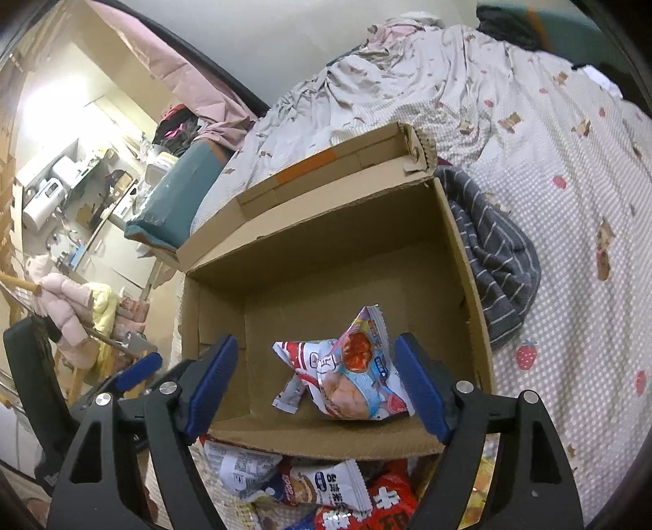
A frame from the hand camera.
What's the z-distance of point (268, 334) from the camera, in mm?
The camera is 313 mm from point (268, 334).
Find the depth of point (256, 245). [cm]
22.8 cm, roughly.
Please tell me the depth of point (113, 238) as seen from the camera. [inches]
77.7 in or so.
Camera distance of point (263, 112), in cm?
Approximately 103.9 cm.
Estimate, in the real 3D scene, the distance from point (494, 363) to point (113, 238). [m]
Looks like 2.922 m.
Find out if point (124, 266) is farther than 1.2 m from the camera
Yes.
